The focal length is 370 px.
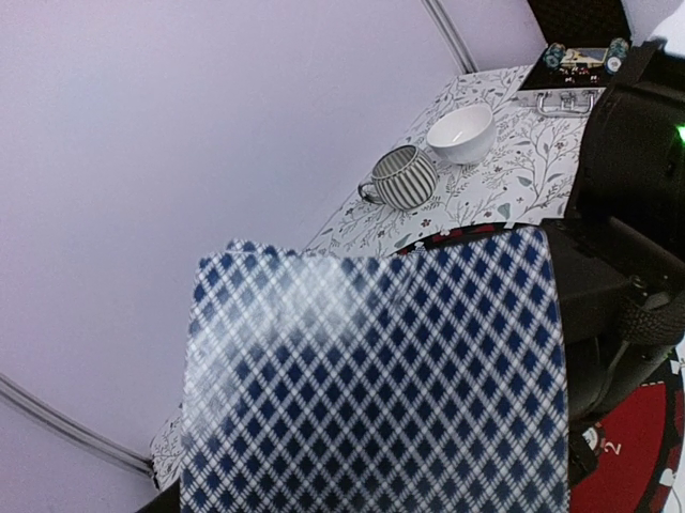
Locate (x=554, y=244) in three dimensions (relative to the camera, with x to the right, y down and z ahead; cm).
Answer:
(6.5, -0.2, 9.8)

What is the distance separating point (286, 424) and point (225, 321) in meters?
0.02

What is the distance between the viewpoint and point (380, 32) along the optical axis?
2.312 ft

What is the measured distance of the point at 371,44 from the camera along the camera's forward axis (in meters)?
0.70

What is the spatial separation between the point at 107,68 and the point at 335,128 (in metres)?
0.43

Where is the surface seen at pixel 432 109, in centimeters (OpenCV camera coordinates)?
(21.7, -33.0, 78.5)

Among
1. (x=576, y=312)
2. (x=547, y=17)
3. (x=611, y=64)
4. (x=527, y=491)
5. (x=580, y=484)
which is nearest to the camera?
(x=527, y=491)

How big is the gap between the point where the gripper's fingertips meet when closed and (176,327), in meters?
0.57

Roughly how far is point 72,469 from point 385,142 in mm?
871

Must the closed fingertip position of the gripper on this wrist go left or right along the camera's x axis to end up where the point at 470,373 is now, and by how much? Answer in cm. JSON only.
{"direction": "right", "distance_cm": 2.0}

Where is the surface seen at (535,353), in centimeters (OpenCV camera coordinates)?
(3.0, 1.5, 4.9)

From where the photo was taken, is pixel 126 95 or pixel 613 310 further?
pixel 126 95

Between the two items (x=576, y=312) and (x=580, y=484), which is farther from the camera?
(x=580, y=484)

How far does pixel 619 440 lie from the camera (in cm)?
20.4

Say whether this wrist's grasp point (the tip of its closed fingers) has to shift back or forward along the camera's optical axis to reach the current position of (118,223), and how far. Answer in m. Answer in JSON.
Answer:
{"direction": "forward", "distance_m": 0.410}

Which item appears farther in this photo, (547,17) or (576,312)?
(547,17)

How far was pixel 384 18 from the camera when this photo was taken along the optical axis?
704 millimetres

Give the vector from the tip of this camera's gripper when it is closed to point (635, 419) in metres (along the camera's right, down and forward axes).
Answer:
(0.238, 0.084, 0.112)

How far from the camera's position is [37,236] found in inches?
16.91

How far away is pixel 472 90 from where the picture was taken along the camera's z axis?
0.73m

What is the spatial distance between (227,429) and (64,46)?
0.64 metres

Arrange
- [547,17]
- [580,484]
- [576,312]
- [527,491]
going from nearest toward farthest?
[527,491] < [576,312] < [580,484] < [547,17]

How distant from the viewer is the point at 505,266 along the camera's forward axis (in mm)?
55

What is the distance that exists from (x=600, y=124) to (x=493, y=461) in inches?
5.00

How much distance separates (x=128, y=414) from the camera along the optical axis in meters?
0.55

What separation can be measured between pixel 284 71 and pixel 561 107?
49.3 cm

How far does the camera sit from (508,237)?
2.24 inches
